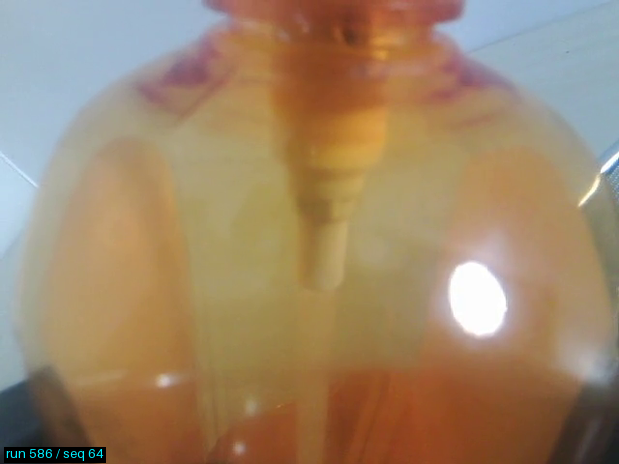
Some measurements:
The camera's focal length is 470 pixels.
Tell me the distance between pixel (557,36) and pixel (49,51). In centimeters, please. 48.2
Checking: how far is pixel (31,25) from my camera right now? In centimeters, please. 47.5
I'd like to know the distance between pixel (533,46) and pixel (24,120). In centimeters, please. 52.8
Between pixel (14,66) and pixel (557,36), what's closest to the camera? pixel (557,36)
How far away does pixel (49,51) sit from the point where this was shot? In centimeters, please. 48.8
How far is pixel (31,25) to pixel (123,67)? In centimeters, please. 9.6
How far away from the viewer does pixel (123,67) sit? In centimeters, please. 48.1
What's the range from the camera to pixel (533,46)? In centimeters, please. 41.4
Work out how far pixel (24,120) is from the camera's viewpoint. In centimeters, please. 53.8
